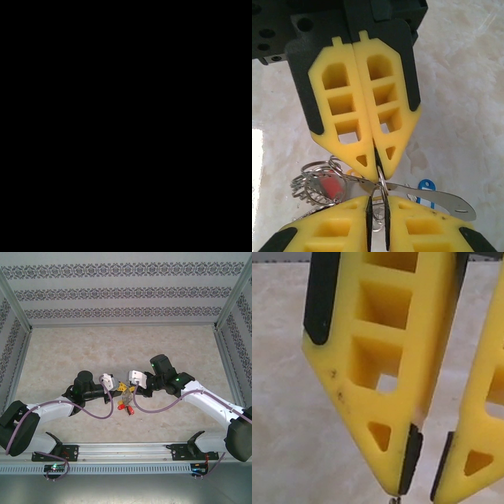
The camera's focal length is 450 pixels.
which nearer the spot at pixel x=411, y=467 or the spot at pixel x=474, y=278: The spot at pixel x=411, y=467.
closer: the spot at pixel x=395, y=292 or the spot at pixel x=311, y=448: The spot at pixel x=395, y=292.
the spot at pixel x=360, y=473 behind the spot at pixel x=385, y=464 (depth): 23.1 centimeters.
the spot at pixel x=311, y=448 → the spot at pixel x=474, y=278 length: 31.8 centimeters.
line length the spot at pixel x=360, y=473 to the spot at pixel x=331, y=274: 24.9 centimeters.
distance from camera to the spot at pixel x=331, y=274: 9.0 centimeters.
